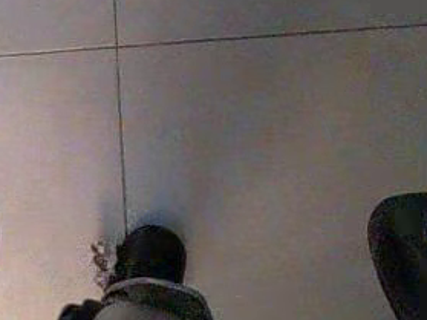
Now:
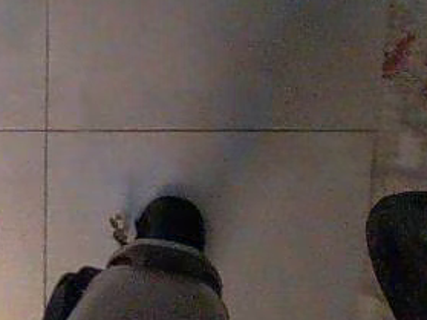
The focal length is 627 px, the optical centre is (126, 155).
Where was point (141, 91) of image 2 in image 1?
[211, 0]
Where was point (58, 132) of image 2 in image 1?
[129, 48]
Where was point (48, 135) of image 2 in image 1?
[118, 52]
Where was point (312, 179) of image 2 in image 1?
[392, 77]
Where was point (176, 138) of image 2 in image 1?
[250, 45]
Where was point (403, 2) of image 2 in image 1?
out of view
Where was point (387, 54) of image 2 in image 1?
out of view
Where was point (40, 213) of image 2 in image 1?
[117, 131]
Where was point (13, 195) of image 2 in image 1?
[88, 114]
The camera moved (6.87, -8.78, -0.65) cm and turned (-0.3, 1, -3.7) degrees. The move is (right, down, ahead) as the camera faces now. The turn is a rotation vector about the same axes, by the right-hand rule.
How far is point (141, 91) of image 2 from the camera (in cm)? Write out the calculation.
Same point in image 1: (211, 0)
Lens distortion: small
Corrected for the turn = (211, 0) rotated by (0.3, -1, 3.7) degrees = (210, 2)
Parallax in y = 2 - 91 = -89 px
Pixels from centre = 2 - 155 = -153 px
Depth = (focal length * move down - pixels from centre * move ahead) / parallax = (627 * (-8.78) - (-153) * (-0.65)) / (-89) = (-5505.06 - 99.45) / (-89) = -5604.51 / (-89) = 63.0 cm
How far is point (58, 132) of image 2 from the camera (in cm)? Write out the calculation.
Same point in image 1: (129, 48)
Lens distortion: small
Corrected for the turn = (129, 48) rotated by (0.3, -1, 3.7) degrees = (125, 45)
Parallax in y = 45 - 132 = -87 px
Pixels from centre = 45 - 155 = -110 px
Depth = (focal length * move down - pixels from centre * move ahead) / parallax = (627 * (-8.78) - (-110) * (-0.65)) / (-87) = (-5505.06 - 71.5) / (-87) = -5576.56 / (-87) = 64.1 cm
